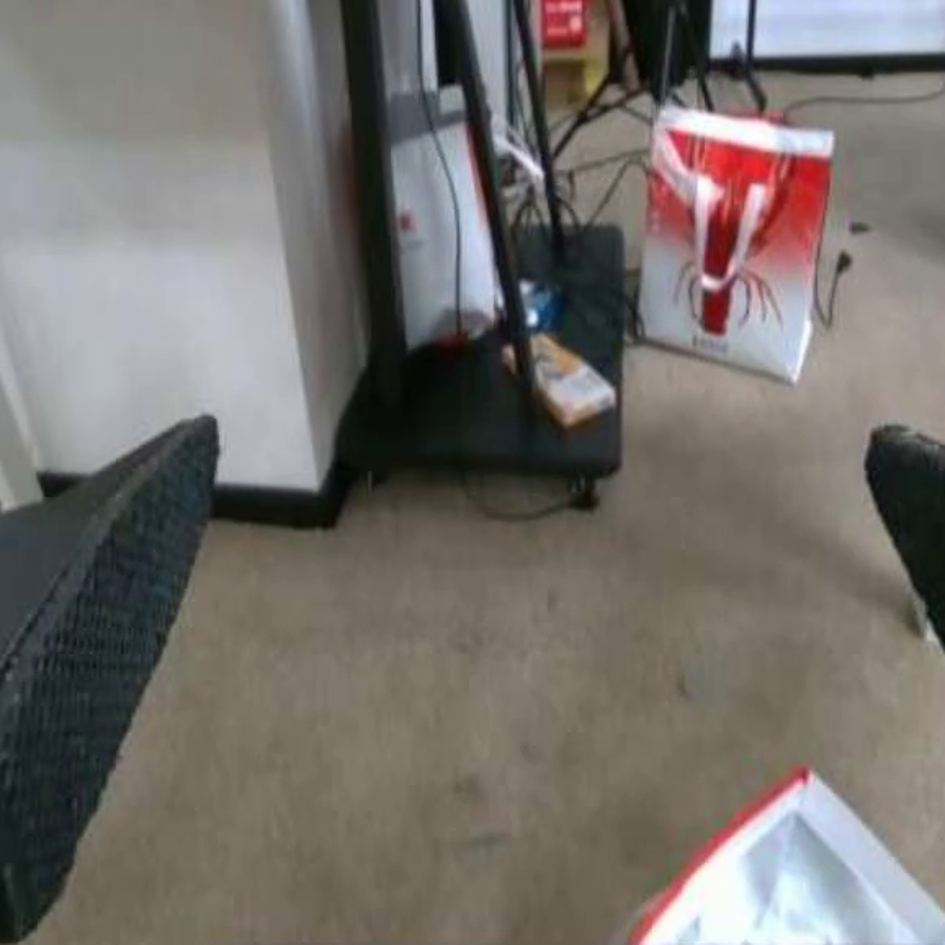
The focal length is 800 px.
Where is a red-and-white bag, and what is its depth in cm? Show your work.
Position in the image: (731, 242)
Endpoints: (644, 233), (817, 255)
Span in pixels = sqrt((817 - 644)^2 + (255 - 233)^2) = 174 px
Actual span: about 27.9 cm
Distance = focal length * actual span / span in pixels = 800 * 27.9 / 174 = 128.3 cm
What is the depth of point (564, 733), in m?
0.867
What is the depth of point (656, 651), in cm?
94.2
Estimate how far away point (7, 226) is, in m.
1.022
